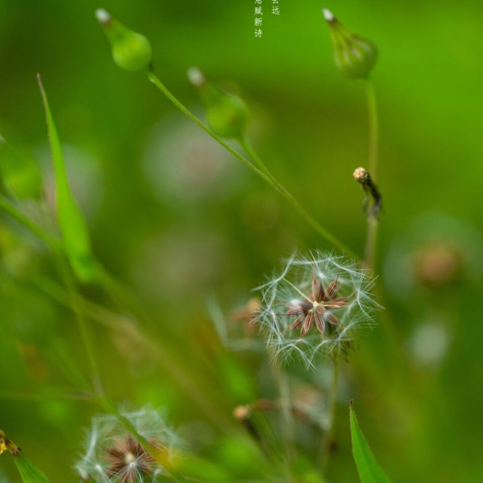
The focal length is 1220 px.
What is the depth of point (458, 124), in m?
0.223
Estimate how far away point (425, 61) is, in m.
0.223
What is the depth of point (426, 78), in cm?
22.2
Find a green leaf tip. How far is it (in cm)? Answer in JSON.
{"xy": [68, 206], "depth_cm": 15.4}
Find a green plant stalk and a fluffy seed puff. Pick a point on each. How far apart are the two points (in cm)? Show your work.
Green plant stalk: at (251, 167), depth ≈ 13.1 cm
Fluffy seed puff: at (314, 306), depth ≈ 13.4 cm
Difference across the image ≈ 1.7 cm
Depth difference = 13.4 - 13.1 = 0.3 cm
Distance = sqrt(difference across the image^2 + depth difference^2) = sqrt(1.7^2 + 0.3^2) = 1.7 cm
